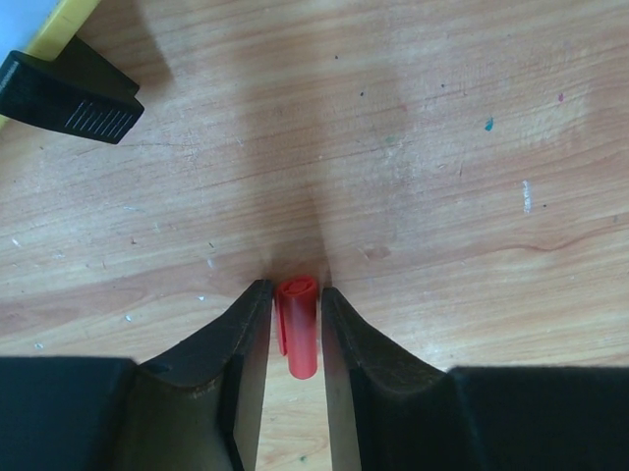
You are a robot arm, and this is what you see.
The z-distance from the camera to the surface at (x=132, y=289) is 0.147 metres.
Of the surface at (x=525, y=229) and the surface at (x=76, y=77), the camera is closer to the surface at (x=76, y=77).
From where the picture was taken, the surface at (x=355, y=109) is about 0.121 metres away.
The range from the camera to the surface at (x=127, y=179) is 0.127 metres.
